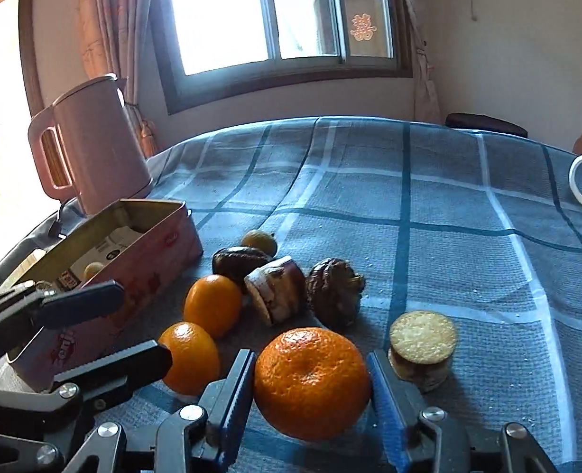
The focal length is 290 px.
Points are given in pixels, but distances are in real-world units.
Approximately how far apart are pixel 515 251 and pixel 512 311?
7.0cm

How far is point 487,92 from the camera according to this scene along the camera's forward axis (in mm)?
1695

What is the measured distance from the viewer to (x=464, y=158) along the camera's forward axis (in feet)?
1.030

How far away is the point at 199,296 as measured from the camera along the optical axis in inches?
6.42

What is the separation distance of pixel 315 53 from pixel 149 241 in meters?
1.730

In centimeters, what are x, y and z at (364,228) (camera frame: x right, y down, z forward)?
(6.4, -0.7, 25.1)

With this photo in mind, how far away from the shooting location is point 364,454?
0.317 feet

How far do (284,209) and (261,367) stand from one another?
8.17 inches

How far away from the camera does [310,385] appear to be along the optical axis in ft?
0.292

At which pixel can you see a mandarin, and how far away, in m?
[312, 383], 0.089 m

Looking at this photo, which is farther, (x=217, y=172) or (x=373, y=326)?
(x=217, y=172)

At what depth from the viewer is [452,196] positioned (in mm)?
281

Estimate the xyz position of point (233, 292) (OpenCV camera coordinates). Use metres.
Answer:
(-0.034, 0.033, 0.169)

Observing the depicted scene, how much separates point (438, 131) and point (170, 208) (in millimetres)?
339

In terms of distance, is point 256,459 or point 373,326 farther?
point 373,326

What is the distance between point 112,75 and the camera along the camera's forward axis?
0.355 m

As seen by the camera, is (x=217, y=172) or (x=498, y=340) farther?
(x=217, y=172)

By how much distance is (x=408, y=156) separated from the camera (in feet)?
1.116

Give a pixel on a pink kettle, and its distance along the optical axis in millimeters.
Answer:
(91,149), 366 millimeters
